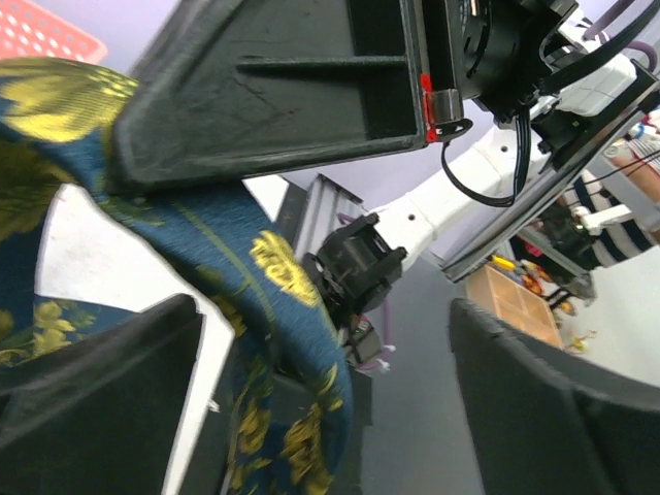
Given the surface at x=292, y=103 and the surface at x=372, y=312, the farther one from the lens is the surface at x=372, y=312.
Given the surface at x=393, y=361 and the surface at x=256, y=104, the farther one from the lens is the surface at x=393, y=361.
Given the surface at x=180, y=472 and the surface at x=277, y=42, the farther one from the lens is the surface at x=180, y=472.
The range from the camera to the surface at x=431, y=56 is 0.131 m.
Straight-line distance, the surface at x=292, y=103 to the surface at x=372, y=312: 0.538 m.
